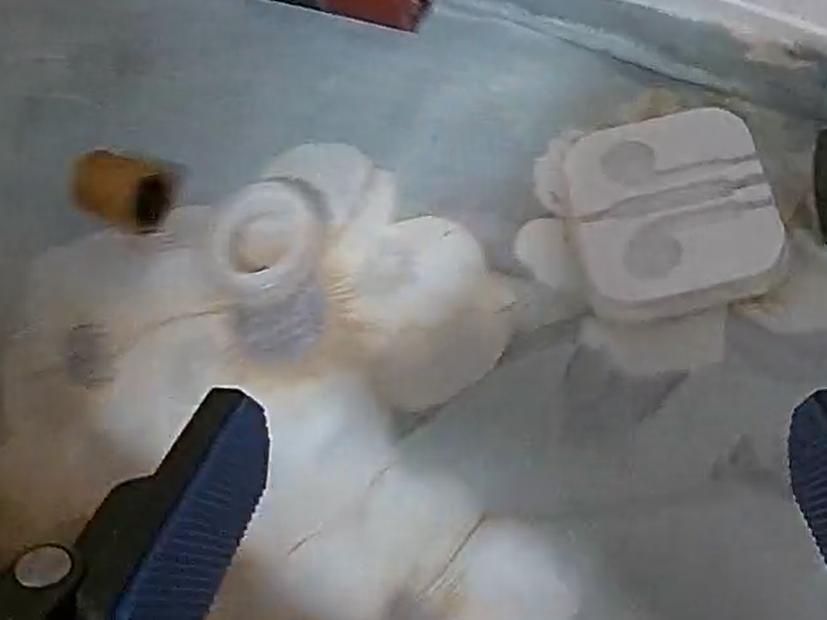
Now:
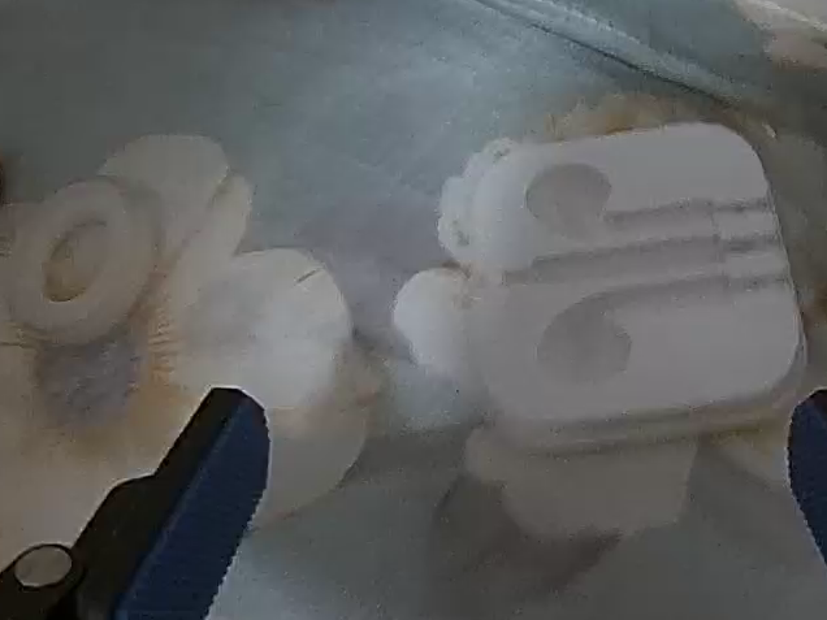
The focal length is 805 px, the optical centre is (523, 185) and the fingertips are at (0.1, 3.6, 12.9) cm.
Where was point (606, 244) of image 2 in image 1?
[656, 190]
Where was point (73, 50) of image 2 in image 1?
[209, 84]
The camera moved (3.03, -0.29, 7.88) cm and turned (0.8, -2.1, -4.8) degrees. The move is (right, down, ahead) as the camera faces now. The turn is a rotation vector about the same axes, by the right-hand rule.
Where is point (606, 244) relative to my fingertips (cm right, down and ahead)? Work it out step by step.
In image 1: (656, 190)
Lens distortion: small
Without the rotation = (656, 190) rotated by (-0.8, 2.1, 4.8) degrees = (685, 214)
Disparity in x = 685 − 606 = 79 px
Pixels from centre = 685 − 523 = 162 px
Depth = (focal length × move right − pixels from centre × move ahead) ÷ disparity = (805 × 3.03 − 162 × 7.88) ÷ 79 = (2439.15 − 1276.56) ÷ 79 = 1162.59 ÷ 79 = 14.7 cm
Right of the camera = (x − centre x) × depth ÷ focal length = (606 − 523) × 14.7 ÷ 805 = 1.5 cm
Down from the camera = (y − centre y) × depth ÷ focal length = (244 − 185) × 14.7 ÷ 805 = 1.1 cm
From the fingertips = (right, down, depth) − fingertips = (1.5, 1.1, 14.7) − (0.1, 3.6, 12.9) = (1.4, -2.5, 1.8) cm
Would closing now pinch that exact spot? no
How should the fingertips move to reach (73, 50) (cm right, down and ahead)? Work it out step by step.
In image 1: (209, 84)
Lens distortion: too large to triangulate
Estimated depth ≈ 21.5 cm
Right of the camera ≈ -13.7 cm
Down from the camera ≈ -4.1 cm
From the fingertips = (right, down, depth) − fingertips = (-13.7, -4.1, 21.5) − (0.1, 3.6, 12.9) = (-13.8, -7.7, 8.6) cm
Would closing now pinch that exact spot? no
